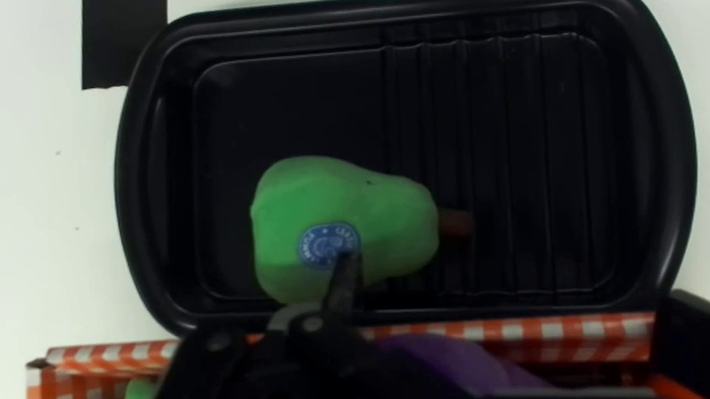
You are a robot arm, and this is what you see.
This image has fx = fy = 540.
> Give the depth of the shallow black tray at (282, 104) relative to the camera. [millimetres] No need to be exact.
279mm.
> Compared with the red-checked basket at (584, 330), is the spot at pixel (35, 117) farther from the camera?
Yes.
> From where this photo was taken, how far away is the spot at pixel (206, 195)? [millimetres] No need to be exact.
286mm.
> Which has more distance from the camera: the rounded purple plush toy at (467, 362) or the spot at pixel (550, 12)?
The spot at pixel (550, 12).
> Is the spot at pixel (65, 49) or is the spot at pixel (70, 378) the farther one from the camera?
The spot at pixel (65, 49).
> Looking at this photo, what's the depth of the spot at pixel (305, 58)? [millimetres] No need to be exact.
277mm.
